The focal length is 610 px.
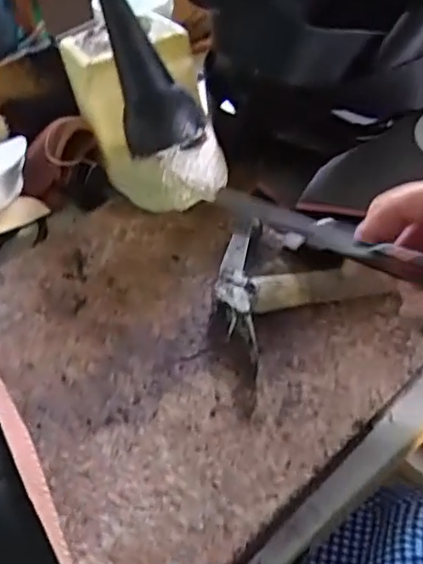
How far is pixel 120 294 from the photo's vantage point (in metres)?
0.481

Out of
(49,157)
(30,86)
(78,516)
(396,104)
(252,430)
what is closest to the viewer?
(78,516)

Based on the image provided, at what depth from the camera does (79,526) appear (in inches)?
14.11

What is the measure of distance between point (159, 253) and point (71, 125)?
19.2cm

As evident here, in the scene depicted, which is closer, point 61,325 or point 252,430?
point 252,430

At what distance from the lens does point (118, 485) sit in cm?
37.5

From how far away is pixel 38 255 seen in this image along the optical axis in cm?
52.1

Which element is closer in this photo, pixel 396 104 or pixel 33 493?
pixel 33 493

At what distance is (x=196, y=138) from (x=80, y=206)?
156 millimetres

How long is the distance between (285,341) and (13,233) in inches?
11.25

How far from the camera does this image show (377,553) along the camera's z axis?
424 millimetres

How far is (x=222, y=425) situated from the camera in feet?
1.315

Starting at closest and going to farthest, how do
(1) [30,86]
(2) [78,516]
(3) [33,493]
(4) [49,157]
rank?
(3) [33,493]
(2) [78,516]
(4) [49,157]
(1) [30,86]

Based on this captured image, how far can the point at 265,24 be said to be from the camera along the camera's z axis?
0.480 metres

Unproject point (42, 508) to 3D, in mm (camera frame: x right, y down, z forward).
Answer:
(-89, 119, 318)

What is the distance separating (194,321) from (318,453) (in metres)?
0.133

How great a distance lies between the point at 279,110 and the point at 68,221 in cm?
22.2

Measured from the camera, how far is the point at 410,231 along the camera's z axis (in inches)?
12.75

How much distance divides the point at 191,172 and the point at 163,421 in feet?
0.703

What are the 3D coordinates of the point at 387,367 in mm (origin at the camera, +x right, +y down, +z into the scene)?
(119, 58, 427)

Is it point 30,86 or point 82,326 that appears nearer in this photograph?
point 82,326

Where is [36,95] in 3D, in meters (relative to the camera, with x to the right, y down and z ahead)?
(-0.205, -0.219, 0.694)

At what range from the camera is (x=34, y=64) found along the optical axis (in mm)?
678
